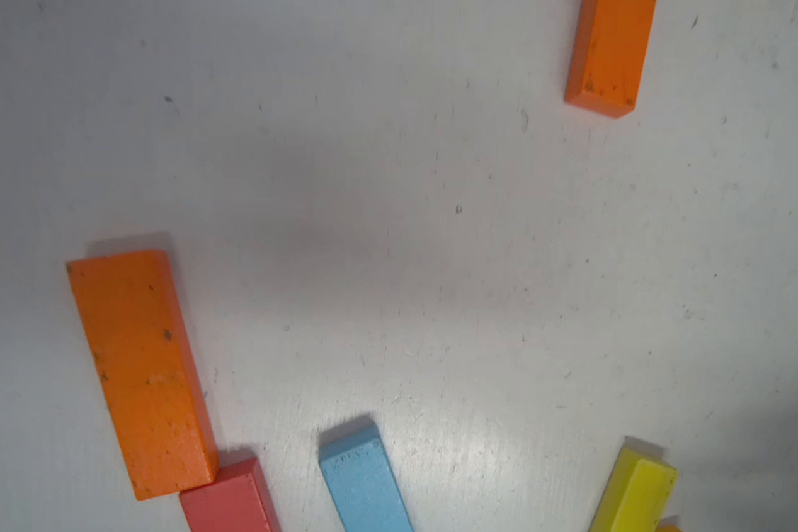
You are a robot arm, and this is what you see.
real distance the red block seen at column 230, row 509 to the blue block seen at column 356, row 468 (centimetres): 6
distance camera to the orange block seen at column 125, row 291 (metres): 0.16
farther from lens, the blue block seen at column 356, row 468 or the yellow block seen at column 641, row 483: yellow block
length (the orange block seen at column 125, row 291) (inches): 4
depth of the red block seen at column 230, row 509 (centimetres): 18
